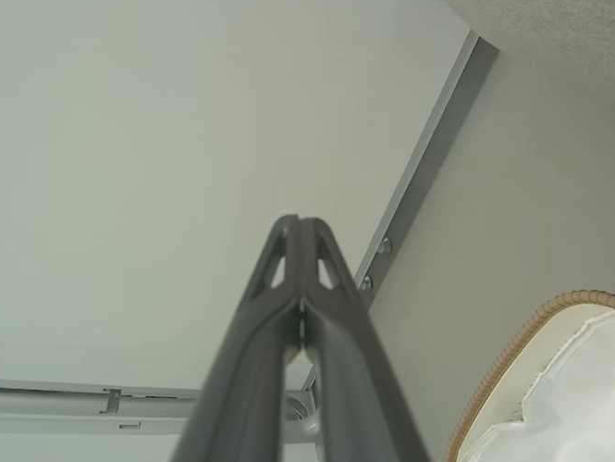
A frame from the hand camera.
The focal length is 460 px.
Which one's nearer, the spot at pixel (568, 239) or the spot at pixel (379, 142)?
A. the spot at pixel (379, 142) B. the spot at pixel (568, 239)
B
The spot at pixel (412, 316) and the spot at pixel (547, 118): which of them is farther from the lens?
A. the spot at pixel (547, 118) B. the spot at pixel (412, 316)
B
Camera distance of the spot at pixel (37, 193)?
A. 2714mm B. 1698mm C. 1063mm D. 665mm
D
What's the depth of the spot at pixel (362, 226) in this frame?
A. 411mm B. 827mm
B
Please tell me the depth of the spot at pixel (467, 130) as seen from the camera.
A. 358mm B. 761mm C. 168mm
B
